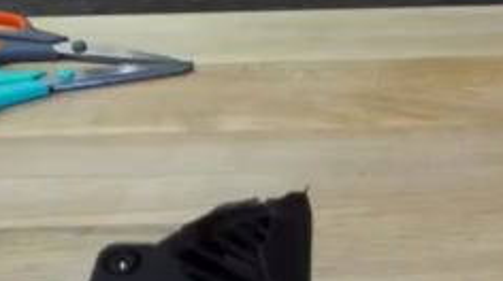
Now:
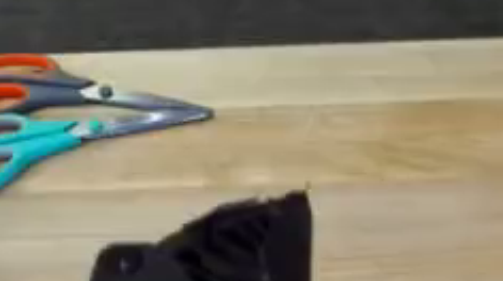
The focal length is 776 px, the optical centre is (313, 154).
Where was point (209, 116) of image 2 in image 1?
[189, 69]
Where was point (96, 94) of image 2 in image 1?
[69, 49]
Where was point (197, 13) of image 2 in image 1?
hidden
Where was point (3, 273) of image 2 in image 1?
out of view
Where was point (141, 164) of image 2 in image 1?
[113, 112]
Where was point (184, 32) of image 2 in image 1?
hidden
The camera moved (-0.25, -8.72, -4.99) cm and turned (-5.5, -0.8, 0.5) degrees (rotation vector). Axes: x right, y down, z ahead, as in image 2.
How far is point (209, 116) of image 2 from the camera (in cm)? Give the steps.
In image 1: (189, 69)
Lens distortion: small
Corrected for the turn = (189, 69) rotated by (5.5, 0.8, -0.5) degrees = (197, -6)
Disparity in y = -6 − 116 = -122 px
Pixels from centre = -6 − 154 = -160 px
Depth = (focal length × move down − pixels from centre × move ahead) / disparity = (776 × (-8.72) − (-160) × (-4.99)) / (-122) = (-6766.72 − 798.4) / (-122) = -7565.12 / (-122) = 62.0 cm
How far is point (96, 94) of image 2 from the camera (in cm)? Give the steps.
In image 1: (69, 49)
Lens distortion: small
Corrected for the turn = (69, 49) rotated by (5.5, 0.8, -0.5) degrees = (75, -25)
Disparity in y = -25 − 94 = -119 px
Pixels from centre = -25 − 154 = -179 px
Depth = (focal length × move down − pixels from centre × move ahead) / disparity = (776 × (-8.72) − (-179) × (-4.99)) / (-119) = (-6766.72 − 893.21) / (-119) = -7659.93 / (-119) = 64.4 cm
